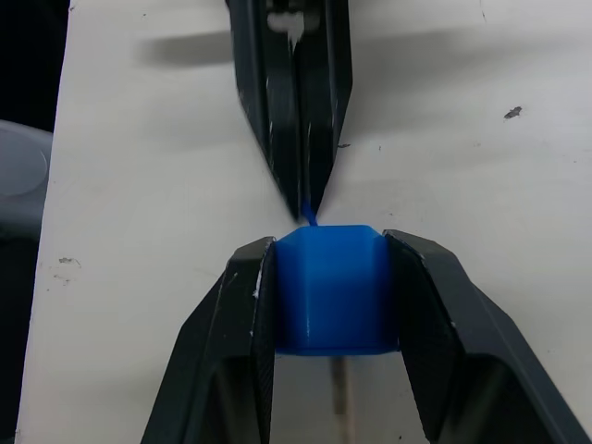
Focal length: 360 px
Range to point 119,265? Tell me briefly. Maybe 4.5 in.
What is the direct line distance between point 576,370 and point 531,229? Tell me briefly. It comes to 1.6 in.
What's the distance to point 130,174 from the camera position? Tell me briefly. Its depth is about 5.0 in.
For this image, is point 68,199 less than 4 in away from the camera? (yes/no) no
